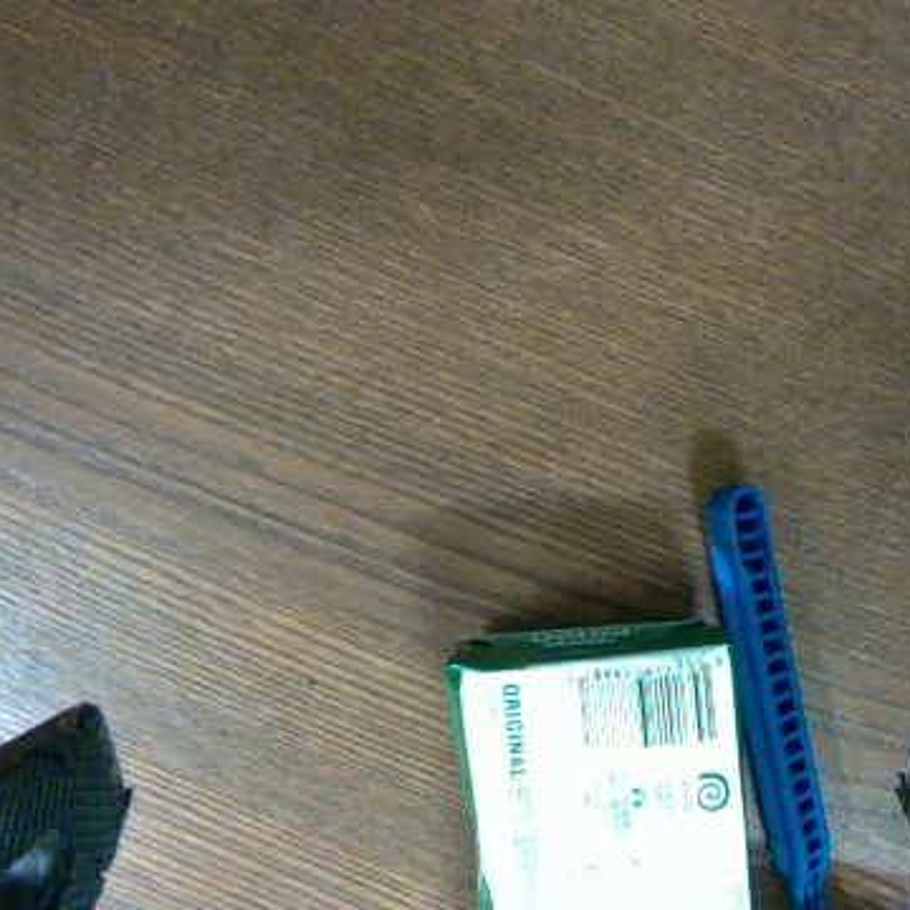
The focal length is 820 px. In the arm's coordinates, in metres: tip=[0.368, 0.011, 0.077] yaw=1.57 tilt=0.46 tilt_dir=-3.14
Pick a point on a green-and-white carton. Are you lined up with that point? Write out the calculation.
Green-and-white carton: pixel (597, 724)
Going straight down, the gripper lands at: (519, 616)
Gap right in the image: about 0.015 m
Gap up in the image: about -0.017 m
Image right, in the arm's axes = (cos(yaw), sin(yaw)) = (cos(1.57), sin(1.57)) = (0.001, 1.000)
Image up, in the arm's axes = (-sin(yaw), cos(yaw)) = (-1.000, 0.001)
Move = gap right * image right + gap up * image up = 0.015 * (0.001, 1.000) + (-0.017) * (-1.000, 0.001) = (0.017, 0.015) m
Target = tip + move = (0.368, 0.011) + (0.017, 0.015) = (0.385, 0.026) m
Length of the move = sqrt(0.017^2 + 0.015^2) = 0.023 m
Lined up (within 0.02 m)? 0.023 >= 0.02, so no
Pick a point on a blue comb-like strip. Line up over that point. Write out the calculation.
Blue comb-like strip: pixel (736, 506)
Going straight down, the gripper lands at: (519, 616)
Gap right in the image: about 0.047 m
Gap up in the image: about 0.023 m
Image right, in the arm's axes = (cos(yaw), sin(yaw)) = (cos(1.57), sin(1.57)) = (0.001, 1.000)
Image up, in the arm's axes = (-sin(yaw), cos(yaw)) = (-1.000, 0.001)
Move = gap right * image right + gap up * image up = 0.047 * (0.001, 1.000) + 0.023 * (-1.000, 0.001) = (-0.023, 0.047) m
Target = tip + move = (0.368, 0.011) + (-0.023, 0.047) = (0.345, 0.058) m
Length of the move = sqrt((-0.023)^2 + 0.047^2) = 0.052 m
Lined up before moving (within 0.02 m)? 0.052 >= 0.02, so no
